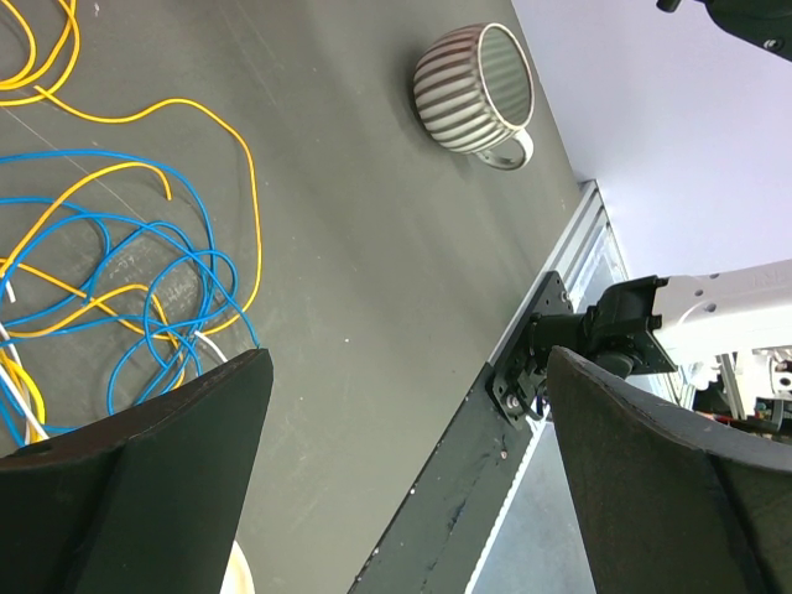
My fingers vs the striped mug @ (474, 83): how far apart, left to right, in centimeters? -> 5.2 centimeters to the right, approximately.
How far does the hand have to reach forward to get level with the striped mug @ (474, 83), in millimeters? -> Estimated 286 millimeters.
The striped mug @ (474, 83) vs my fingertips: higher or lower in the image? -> The striped mug @ (474, 83) is higher in the image.
